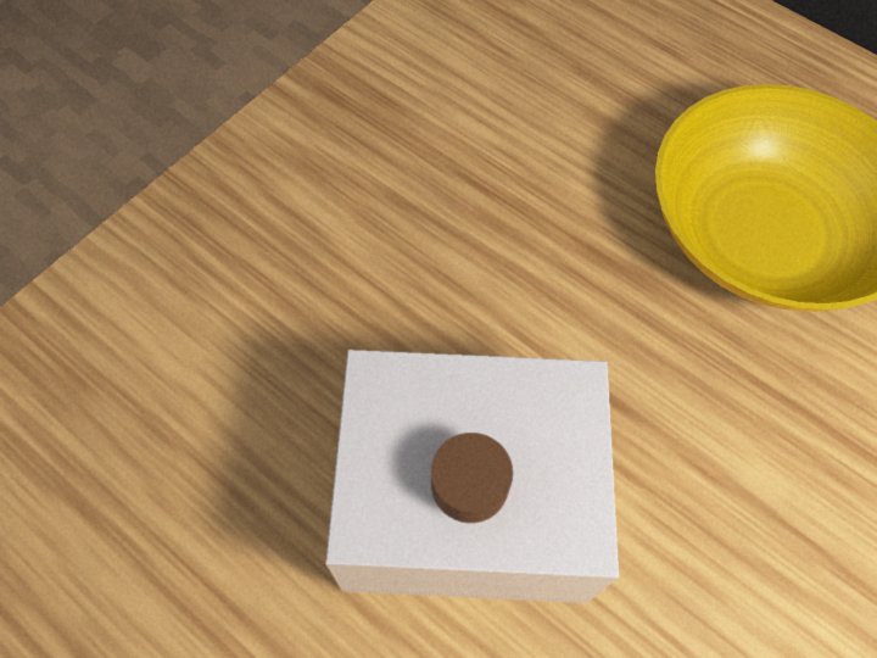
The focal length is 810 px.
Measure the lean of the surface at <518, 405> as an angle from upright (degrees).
~90 deg
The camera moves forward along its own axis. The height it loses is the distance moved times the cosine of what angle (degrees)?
~27 deg
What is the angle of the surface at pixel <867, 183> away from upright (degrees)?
~40 deg
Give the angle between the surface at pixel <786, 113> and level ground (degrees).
~60 deg
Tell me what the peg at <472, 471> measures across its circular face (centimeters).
~3.0 cm
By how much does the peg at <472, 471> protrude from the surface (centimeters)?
~1.7 cm
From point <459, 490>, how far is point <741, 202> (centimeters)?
~25.3 cm
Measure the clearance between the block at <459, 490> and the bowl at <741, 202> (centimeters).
~8.4 cm
